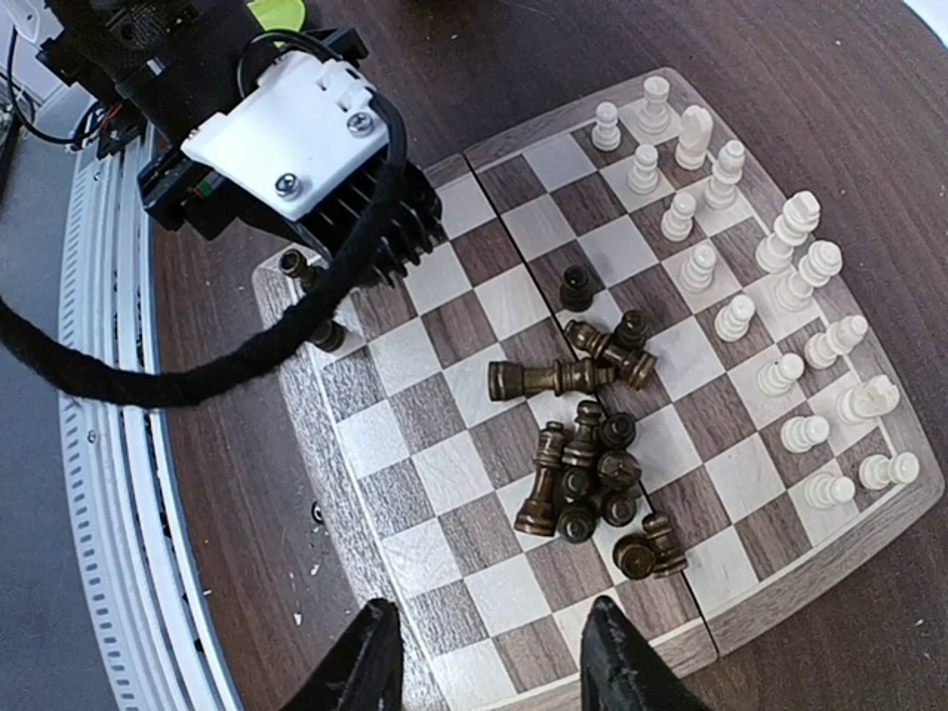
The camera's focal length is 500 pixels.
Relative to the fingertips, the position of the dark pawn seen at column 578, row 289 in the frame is higher.
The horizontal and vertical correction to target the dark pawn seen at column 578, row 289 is 3.9 centimeters right and 2.7 centimeters up.
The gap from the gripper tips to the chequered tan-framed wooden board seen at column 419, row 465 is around 13.8 centimeters.
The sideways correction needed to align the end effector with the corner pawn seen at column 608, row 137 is 6.4 centimeters right.
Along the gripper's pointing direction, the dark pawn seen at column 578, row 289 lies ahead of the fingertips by 14.0 centimeters.
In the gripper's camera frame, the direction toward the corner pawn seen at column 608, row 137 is up.
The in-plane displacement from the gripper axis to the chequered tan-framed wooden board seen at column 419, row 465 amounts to 3.0 centimeters left and 5.2 centimeters down.
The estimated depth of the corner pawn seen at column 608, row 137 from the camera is 24.3 centimeters.
